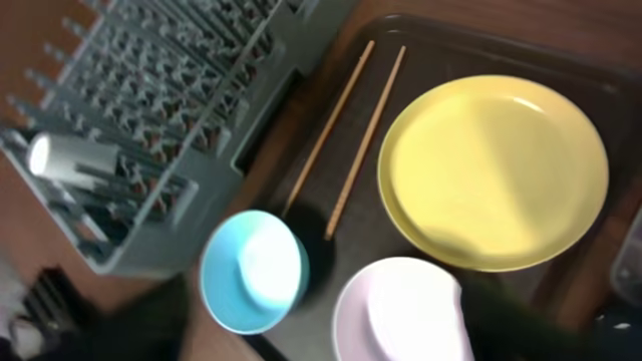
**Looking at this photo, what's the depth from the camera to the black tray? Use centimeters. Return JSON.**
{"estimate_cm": 35.6}

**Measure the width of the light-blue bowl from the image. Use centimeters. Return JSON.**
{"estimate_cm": 11.7}

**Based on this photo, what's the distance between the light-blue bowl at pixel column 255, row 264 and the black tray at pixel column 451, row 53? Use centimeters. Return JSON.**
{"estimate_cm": 32.3}

